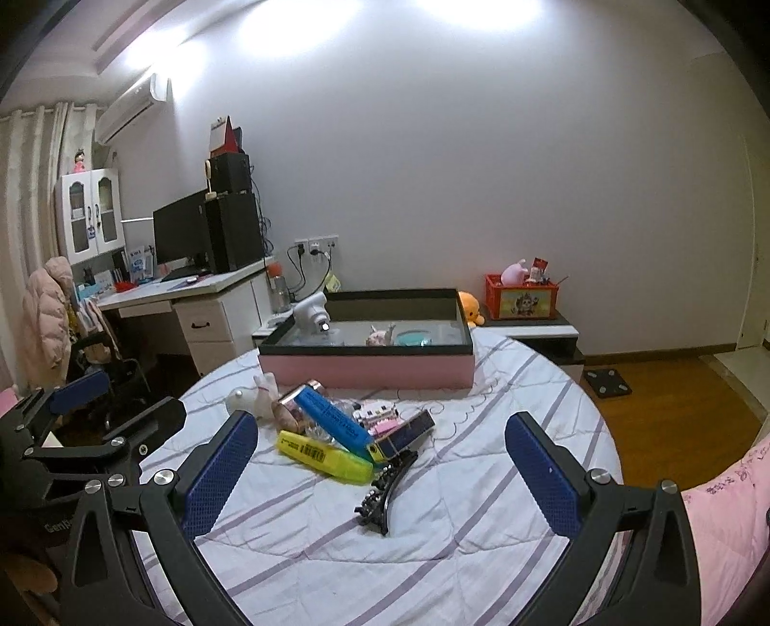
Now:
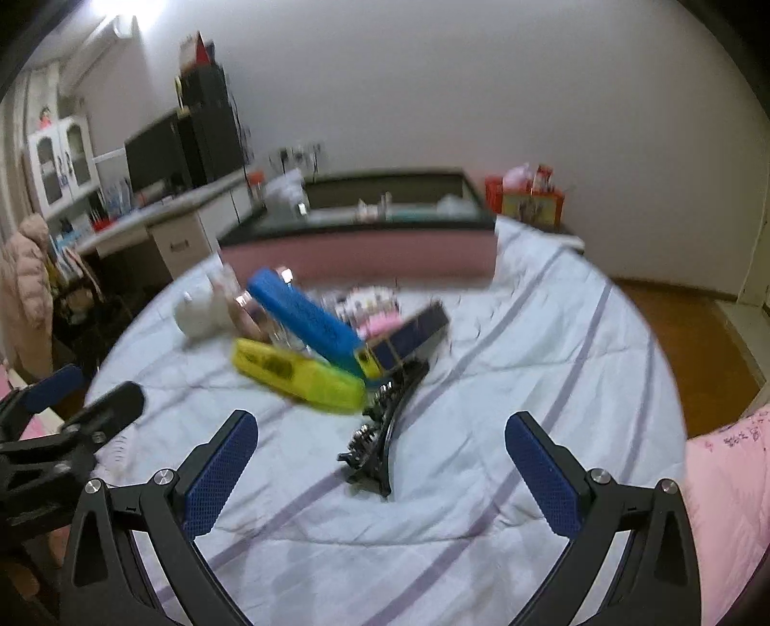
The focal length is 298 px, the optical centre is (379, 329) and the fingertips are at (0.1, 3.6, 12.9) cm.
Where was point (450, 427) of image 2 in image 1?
[429, 494]
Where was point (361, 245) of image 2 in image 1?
[371, 363]
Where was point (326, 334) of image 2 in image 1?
[346, 431]
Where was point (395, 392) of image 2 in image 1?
[393, 472]
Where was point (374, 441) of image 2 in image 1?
[378, 501]
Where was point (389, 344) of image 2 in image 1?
[389, 440]
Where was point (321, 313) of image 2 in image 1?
[343, 417]
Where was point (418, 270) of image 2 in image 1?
[414, 384]
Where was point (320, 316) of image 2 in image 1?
[342, 418]
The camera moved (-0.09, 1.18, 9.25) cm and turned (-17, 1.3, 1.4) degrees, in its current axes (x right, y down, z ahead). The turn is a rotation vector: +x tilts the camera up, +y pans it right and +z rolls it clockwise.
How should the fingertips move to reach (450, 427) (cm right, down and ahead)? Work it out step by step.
Match in image 1: (429, 494)
Lens distortion: too large to triangulate
Depth by eye ≈ 15.2 cm
Right of the camera ≈ 3.9 cm
Down from the camera ≈ 5.3 cm
Offset = (right, down, depth) - fingertips = (3.9, 5.3, 15.2) - (0.1, 3.6, 12.9) = (3.8, 1.7, 2.3) cm
Would closing now pinch that exact spot? no
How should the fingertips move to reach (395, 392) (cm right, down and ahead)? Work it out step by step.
Match in image 1: (393, 472)
Lens distortion: too large to triangulate
Depth by eye ≈ 16.5 cm
Right of the camera = (x - centre x) * depth / focal length = (395 - 379) * 16.5 / 298 = 0.9 cm
Down from the camera = (y - centre y) * depth / focal length = (392 - 329) * 16.5 / 298 = 3.5 cm
Offset = (right, down, depth) - fingertips = (0.9, 3.5, 16.5) - (0.1, 3.6, 12.9) = (0.8, -0.1, 3.6) cm
Would closing now pinch that exact spot? no
